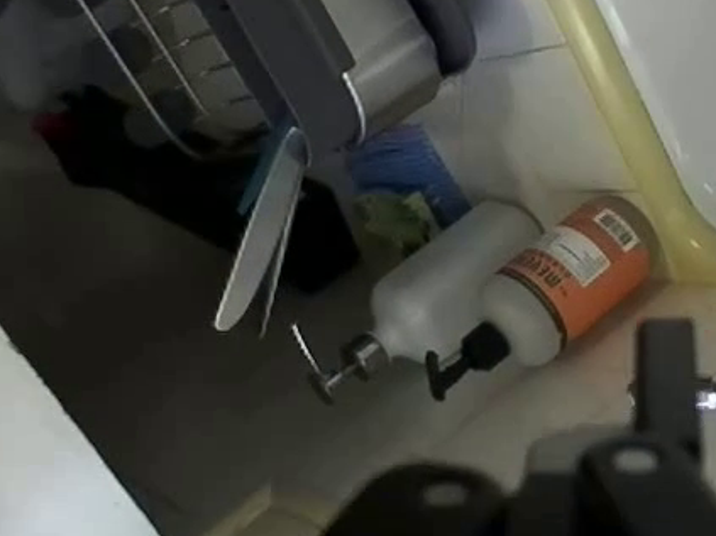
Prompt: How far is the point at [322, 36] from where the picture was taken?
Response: Somewhere near 77.2 cm.

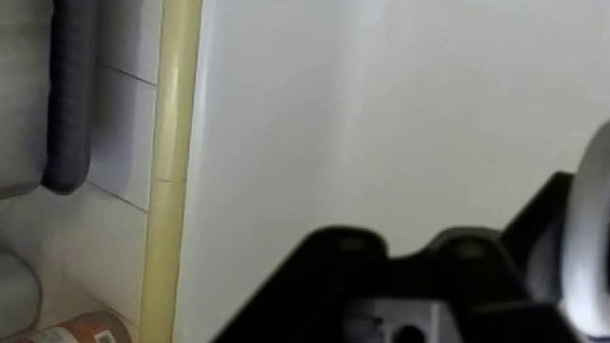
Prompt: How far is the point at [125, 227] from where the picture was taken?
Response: Somewhere near 72.1 cm.

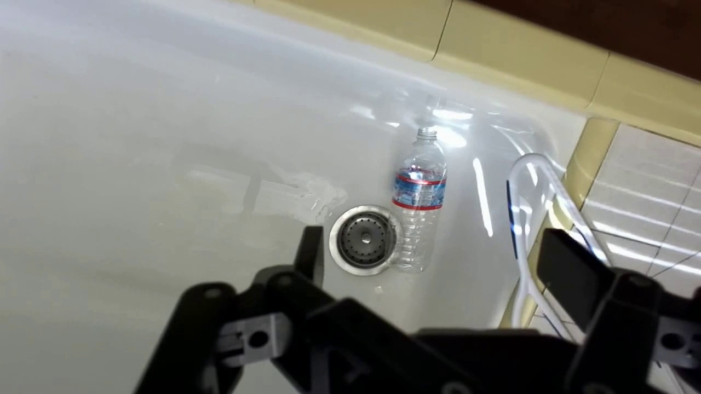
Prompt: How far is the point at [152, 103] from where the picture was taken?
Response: Somewhere near 51.1 cm.

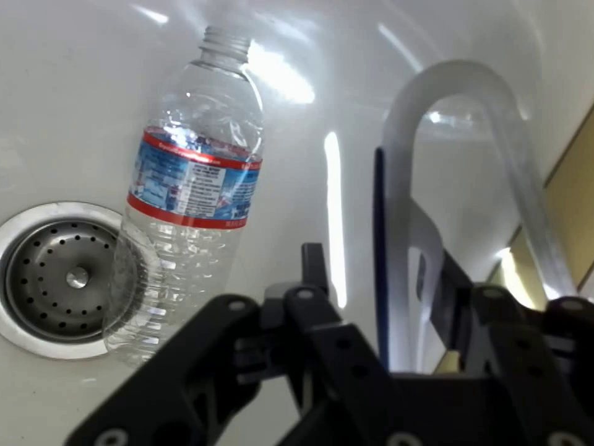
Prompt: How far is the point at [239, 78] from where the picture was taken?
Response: Somewhere near 24.2 cm.

